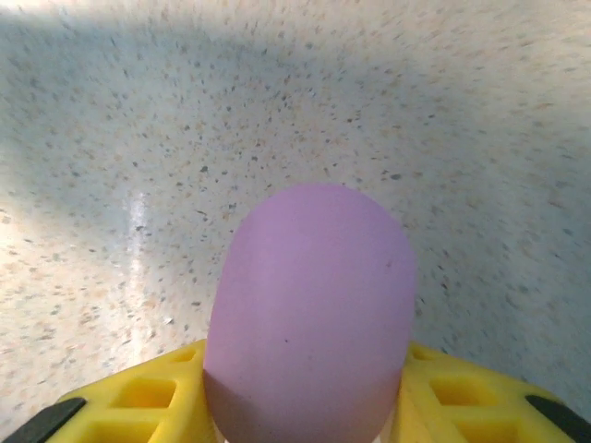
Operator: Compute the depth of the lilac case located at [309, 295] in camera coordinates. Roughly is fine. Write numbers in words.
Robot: Seven centimetres.
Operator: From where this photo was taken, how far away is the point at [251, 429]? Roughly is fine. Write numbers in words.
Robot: Seven centimetres.
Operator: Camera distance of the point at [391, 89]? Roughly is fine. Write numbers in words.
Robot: Twenty-one centimetres.
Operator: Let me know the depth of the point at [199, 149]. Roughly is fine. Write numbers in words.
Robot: Twenty centimetres.
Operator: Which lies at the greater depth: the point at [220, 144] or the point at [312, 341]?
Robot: The point at [220, 144].
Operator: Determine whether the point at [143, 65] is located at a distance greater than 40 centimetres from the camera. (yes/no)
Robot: No.
